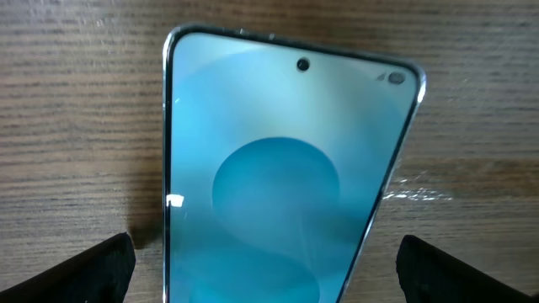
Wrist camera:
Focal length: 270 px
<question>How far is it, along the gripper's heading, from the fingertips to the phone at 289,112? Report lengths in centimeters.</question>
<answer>0.8 cm</answer>
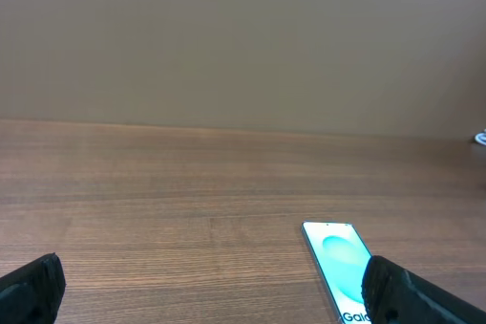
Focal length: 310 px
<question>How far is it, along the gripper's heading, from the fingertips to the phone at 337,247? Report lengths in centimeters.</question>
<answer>21.2 cm</answer>
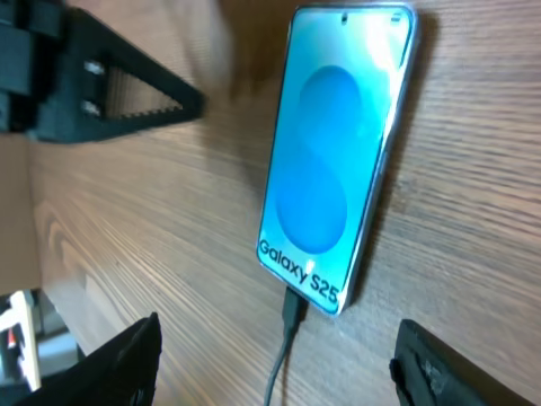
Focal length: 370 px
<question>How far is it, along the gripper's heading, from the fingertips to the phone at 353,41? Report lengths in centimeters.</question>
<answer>10.1 cm</answer>
